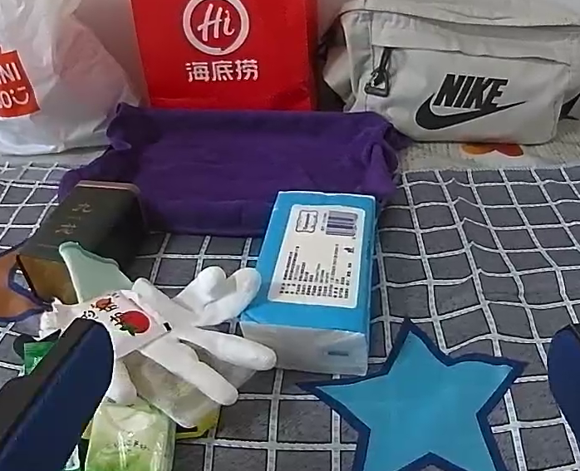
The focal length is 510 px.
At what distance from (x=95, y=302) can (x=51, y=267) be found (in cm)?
9.0

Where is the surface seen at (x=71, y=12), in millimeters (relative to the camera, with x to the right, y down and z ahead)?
(-284, -272, 563)

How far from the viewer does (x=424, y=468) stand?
11.97 inches

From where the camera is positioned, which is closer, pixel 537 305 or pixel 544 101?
pixel 537 305

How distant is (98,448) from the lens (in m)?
0.304

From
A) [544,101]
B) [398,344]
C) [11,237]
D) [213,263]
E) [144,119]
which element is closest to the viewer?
[398,344]

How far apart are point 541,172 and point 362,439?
0.407 m

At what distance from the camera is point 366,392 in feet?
1.174

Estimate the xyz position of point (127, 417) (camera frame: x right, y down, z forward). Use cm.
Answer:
(-10.7, 12.1, 31.1)

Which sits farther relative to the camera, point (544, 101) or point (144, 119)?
point (144, 119)

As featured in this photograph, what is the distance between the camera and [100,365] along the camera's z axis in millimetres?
104

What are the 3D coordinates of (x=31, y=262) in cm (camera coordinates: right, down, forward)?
(-22.9, 2.8, 41.4)

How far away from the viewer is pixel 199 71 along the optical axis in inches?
24.90

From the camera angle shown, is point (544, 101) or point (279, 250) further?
point (544, 101)

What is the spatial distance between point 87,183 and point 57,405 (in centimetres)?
44.8

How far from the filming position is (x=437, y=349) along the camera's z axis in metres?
0.387

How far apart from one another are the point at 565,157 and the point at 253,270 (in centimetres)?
47.3

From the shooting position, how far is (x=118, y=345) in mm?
320

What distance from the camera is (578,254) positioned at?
17.61 inches

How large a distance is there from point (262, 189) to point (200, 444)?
0.994 ft

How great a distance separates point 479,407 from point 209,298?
0.684 feet

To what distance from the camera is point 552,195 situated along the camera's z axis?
530 mm

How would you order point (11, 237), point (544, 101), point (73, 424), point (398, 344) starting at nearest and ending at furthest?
point (73, 424)
point (398, 344)
point (11, 237)
point (544, 101)
